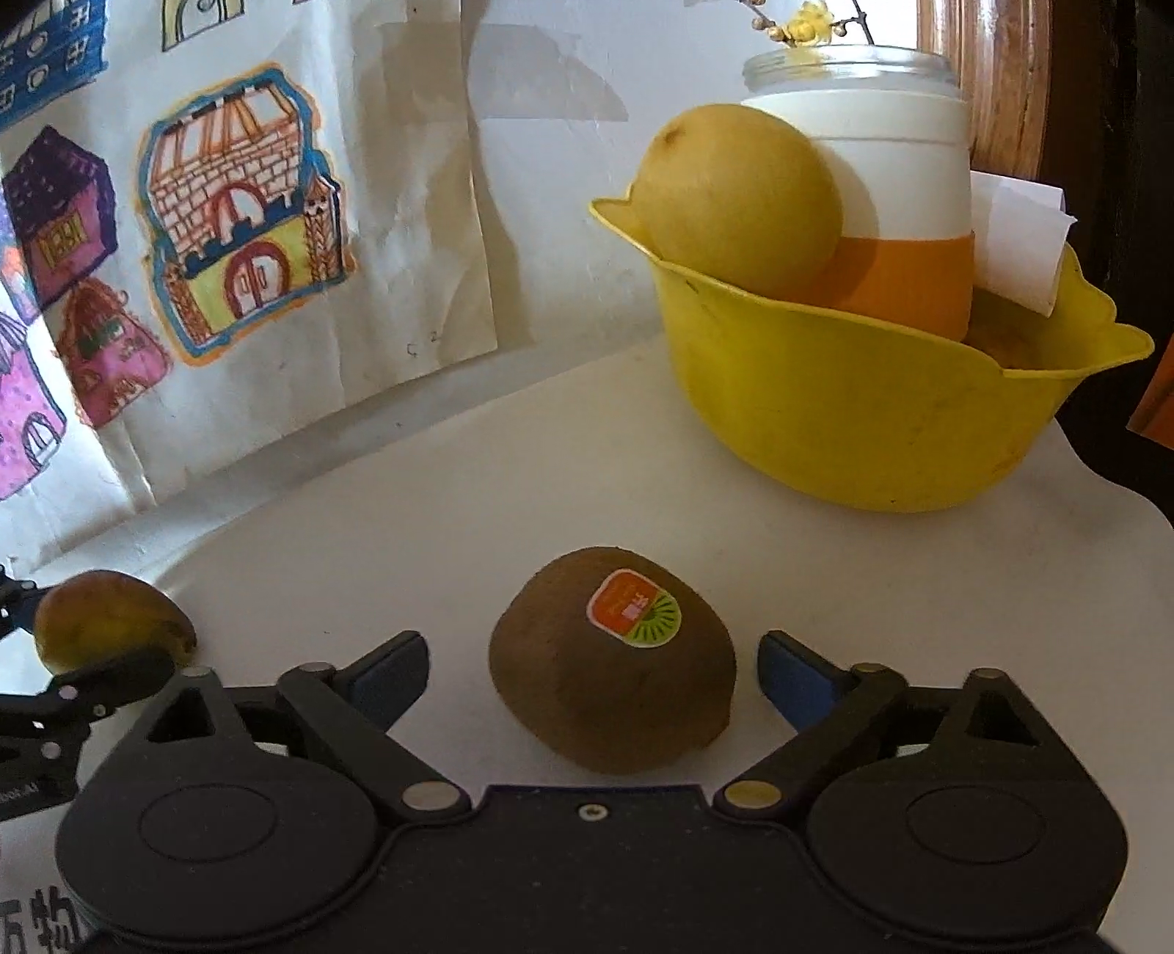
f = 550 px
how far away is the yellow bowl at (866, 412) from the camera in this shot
141mm

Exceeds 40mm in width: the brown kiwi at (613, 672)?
Yes

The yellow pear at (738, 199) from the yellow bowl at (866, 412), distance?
70mm

